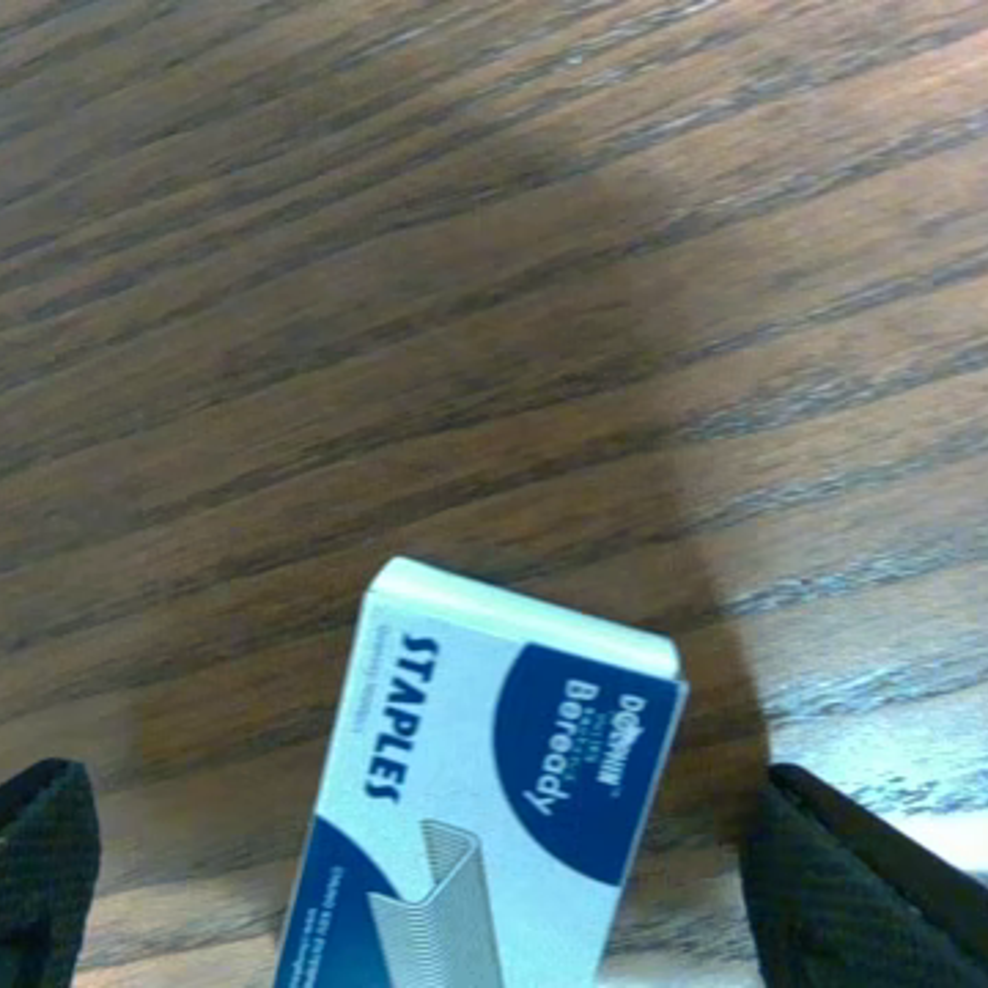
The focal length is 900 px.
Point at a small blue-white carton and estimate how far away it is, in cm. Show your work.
Pixel: (511, 698)
Edges: (326, 769), (635, 843)
Apparent size = sqrt((635 - 326)^2 + (843 - 769)^2) = 318 px
True size: about 3.0 cm
Depth = focal length * true size / apparent size = 900 * 3.0 / 318 = 8.5 cm
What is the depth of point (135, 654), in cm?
10.2
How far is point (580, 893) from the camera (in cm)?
8.4
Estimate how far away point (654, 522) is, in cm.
9.4
